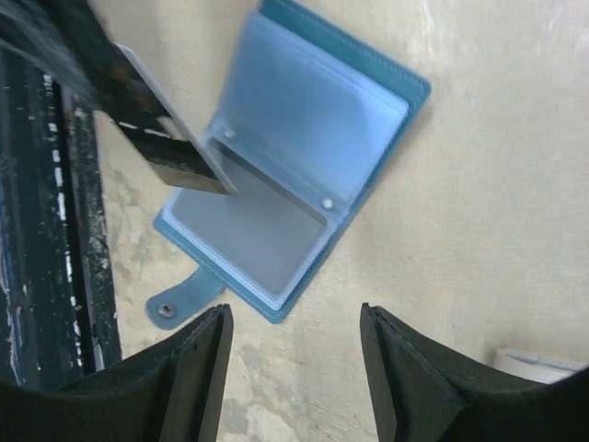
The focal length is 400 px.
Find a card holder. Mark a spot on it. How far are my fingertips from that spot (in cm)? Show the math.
Where the fingertips would meet: pixel (295, 324), depth ≈ 14.6 cm
Card holder: pixel (319, 103), depth ≈ 19.8 cm
Forward = object depth - fingertip depth = 19.8 - 14.6 = 5.2 cm
Right of the fingertips ≈ 1.1 cm
Down from the fingertips ≈ -9.7 cm
Distance = √(forward² + right² + down²) = √(5.2² + 1.1² + (-9.7)²) = 11.1 cm
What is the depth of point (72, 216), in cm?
29.0
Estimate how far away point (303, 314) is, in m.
0.238
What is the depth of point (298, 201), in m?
0.218
